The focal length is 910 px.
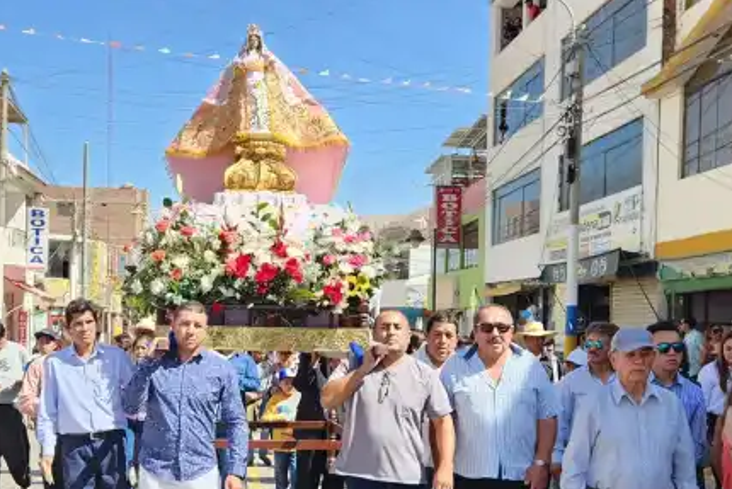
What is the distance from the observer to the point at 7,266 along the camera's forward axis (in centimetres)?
3601

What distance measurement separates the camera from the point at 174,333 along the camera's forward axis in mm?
5286

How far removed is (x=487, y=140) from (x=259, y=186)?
28.4 meters

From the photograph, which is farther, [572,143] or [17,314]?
[17,314]

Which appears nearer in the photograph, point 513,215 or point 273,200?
point 273,200

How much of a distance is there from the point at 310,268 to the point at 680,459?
2.46 meters

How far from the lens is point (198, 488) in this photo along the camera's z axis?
5012mm

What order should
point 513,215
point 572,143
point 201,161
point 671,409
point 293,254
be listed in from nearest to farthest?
point 671,409
point 293,254
point 201,161
point 572,143
point 513,215

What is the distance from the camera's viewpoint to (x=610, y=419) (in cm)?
474

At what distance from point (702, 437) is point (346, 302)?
8.14 ft

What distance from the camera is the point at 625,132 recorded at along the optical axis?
2198 centimetres

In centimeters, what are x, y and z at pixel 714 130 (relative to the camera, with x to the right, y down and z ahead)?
(653, -210, 1786)

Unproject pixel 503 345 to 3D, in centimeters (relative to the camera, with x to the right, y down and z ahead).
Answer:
(80, 59, 537)

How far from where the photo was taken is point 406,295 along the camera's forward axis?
153 feet

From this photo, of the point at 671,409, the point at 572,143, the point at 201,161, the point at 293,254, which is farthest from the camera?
the point at 572,143

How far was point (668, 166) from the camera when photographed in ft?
64.4

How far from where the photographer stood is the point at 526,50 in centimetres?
2904

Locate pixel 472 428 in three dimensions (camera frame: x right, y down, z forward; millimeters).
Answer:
(615, 1066, 5232)

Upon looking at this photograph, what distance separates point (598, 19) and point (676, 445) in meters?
20.4

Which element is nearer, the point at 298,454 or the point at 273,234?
the point at 273,234

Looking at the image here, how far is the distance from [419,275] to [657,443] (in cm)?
4226

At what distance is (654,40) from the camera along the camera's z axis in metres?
20.3

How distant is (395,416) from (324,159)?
104 inches
